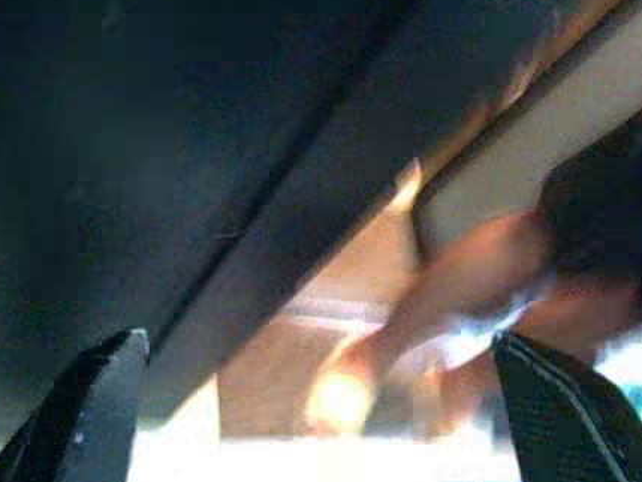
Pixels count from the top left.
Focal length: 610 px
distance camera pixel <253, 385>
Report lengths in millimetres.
895 mm
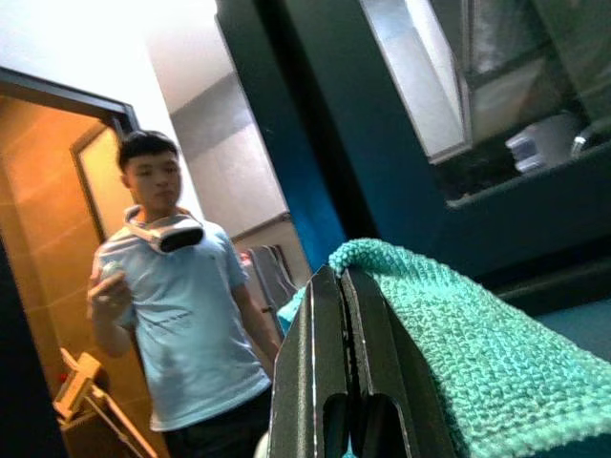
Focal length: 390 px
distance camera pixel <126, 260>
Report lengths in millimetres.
1063 mm
